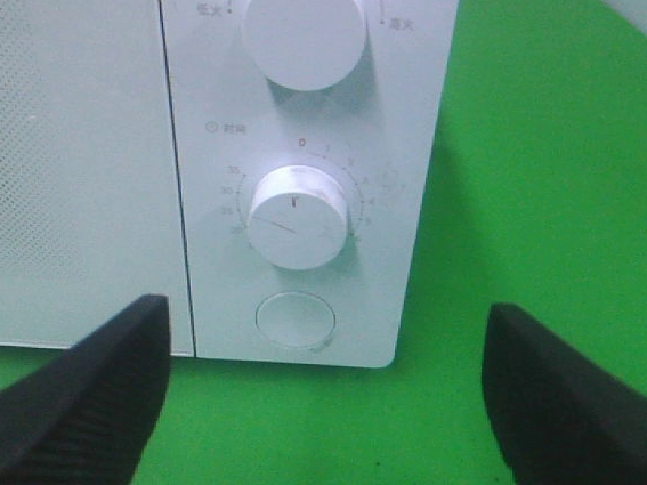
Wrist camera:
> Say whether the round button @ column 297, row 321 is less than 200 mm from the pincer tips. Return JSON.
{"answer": true}
